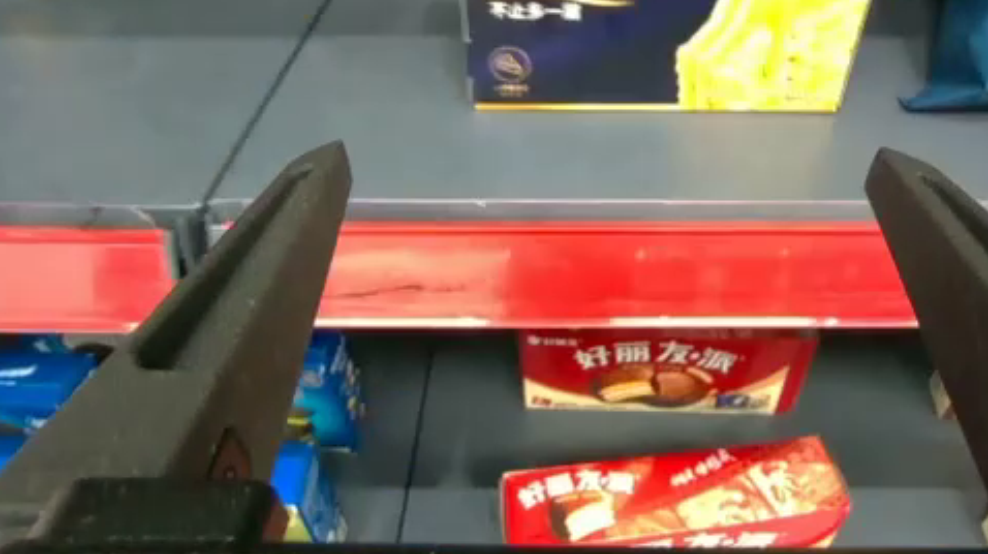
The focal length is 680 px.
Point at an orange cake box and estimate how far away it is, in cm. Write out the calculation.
Pixel: (736, 497)
Edge pixels: (501, 491), (846, 491)
Size in pixels = 846 - 501 = 345 px
Real size: about 25.0 cm
Depth = focal length * real size / size in pixels = 680 * 25.0 / 345 = 49.3 cm
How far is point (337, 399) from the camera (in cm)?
57.5
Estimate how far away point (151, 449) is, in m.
0.07
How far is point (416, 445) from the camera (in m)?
0.62
